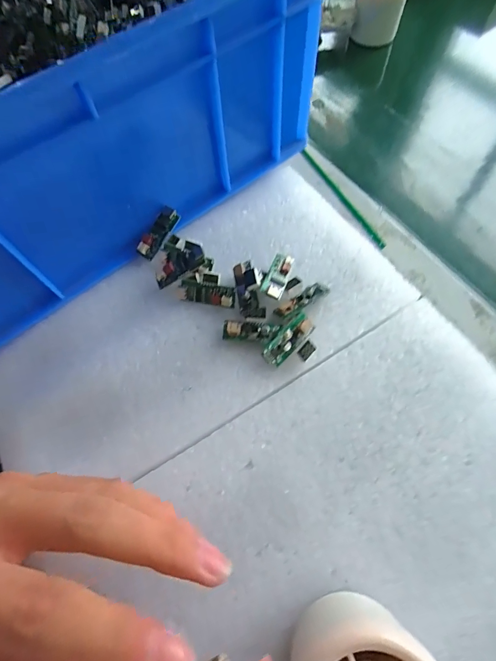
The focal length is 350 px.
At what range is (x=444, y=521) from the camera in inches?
6.96

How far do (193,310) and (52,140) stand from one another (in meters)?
0.117

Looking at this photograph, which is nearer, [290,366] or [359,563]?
[359,563]

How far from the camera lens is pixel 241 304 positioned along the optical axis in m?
0.230

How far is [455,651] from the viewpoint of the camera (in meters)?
0.155

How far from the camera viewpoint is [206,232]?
0.261 metres

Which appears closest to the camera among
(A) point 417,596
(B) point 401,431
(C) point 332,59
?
(A) point 417,596

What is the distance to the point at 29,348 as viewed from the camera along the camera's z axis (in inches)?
9.27

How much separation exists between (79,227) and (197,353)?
0.115 metres

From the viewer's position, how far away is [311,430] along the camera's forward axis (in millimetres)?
198

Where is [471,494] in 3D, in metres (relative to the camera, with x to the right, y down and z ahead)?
(0.116, 0.085, 0.182)

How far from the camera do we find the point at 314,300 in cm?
22.9

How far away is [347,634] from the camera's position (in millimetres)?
120

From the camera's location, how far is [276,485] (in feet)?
0.613

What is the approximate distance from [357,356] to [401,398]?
1.35 inches

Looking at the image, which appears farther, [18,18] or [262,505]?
[18,18]

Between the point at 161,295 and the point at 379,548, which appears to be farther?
the point at 161,295

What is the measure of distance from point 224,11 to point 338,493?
0.816 ft

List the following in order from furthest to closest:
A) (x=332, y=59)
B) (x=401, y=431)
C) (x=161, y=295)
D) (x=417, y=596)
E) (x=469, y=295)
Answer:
(x=332, y=59) → (x=469, y=295) → (x=161, y=295) → (x=401, y=431) → (x=417, y=596)

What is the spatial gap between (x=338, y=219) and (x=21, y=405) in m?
0.251

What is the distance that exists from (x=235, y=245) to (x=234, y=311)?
5.7 cm

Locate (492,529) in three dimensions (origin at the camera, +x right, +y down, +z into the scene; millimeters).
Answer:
(122, 99, 175)

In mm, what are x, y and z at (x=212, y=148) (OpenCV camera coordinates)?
(-25, -128, 247)
